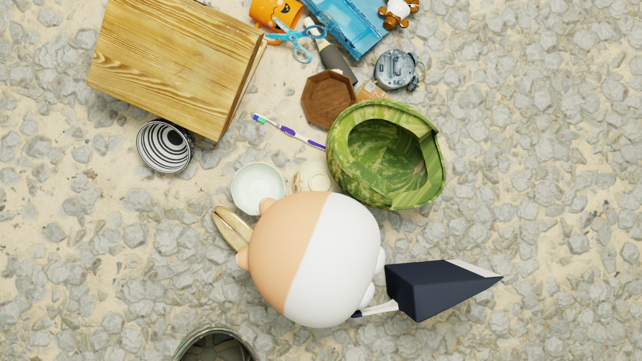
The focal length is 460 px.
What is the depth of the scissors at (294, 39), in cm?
100.1
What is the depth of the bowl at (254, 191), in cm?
101.1
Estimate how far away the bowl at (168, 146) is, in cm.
99.1
